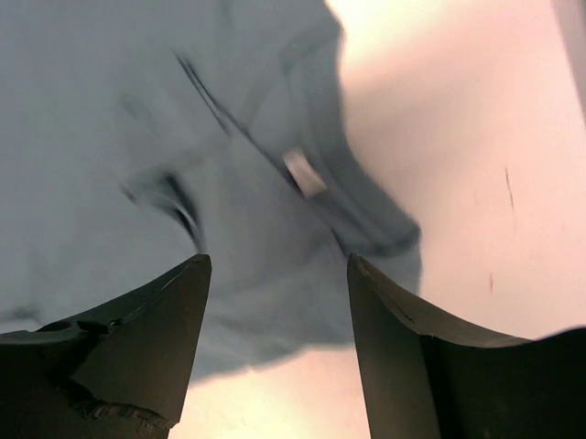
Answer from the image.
1. Depth to the spot at (x=509, y=219), please.
25.1 centimeters.
2. Need depth of the spot at (x=432, y=385) from the camera.
6.2 centimeters.
3. camera to the spot at (x=409, y=77) distance pls
21.8 centimeters.
4. Is the separation between the spot at (x=182, y=155) and the camera under 19 centimeters?
No.
5. Does the spot at (x=96, y=154) sit beyond the 14 centimeters mark from the camera?
Yes.
6. Could you estimate how far the spot at (x=275, y=204) is from the camera?
24.9 centimeters.
7. Is the spot at (x=472, y=53) at less than 50 centimeters from the camera?
Yes.
